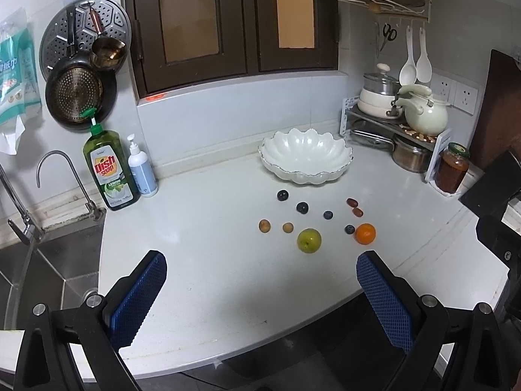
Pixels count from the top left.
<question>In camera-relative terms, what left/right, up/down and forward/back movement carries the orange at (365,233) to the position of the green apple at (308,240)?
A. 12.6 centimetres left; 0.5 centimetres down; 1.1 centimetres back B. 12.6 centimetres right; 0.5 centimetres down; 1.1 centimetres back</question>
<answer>A.</answer>
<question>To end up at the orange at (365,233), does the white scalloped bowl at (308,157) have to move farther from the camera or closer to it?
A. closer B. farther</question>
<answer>A.</answer>
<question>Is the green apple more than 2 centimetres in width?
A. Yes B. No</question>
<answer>A.</answer>
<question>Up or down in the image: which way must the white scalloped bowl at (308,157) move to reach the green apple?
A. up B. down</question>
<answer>B.</answer>
